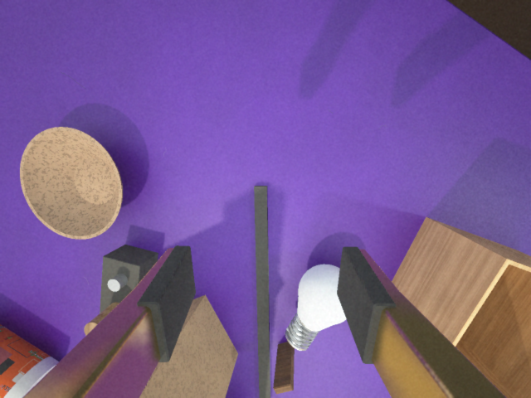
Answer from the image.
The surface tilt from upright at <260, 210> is 90°.
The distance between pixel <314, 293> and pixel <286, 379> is 8.8 cm.
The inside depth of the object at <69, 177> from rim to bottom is 2.9 cm.
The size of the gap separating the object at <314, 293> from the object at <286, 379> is 2.2 cm.
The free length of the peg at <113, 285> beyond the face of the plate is 1.1 cm.
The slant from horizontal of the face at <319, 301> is 24°.
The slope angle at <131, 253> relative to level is 90°.
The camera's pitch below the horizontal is 76°.
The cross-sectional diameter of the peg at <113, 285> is 1.3 cm.
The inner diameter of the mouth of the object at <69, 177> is 9.9 cm.
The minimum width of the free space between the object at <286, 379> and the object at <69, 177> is 20.7 cm.
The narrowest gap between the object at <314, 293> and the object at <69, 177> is 17.8 cm.
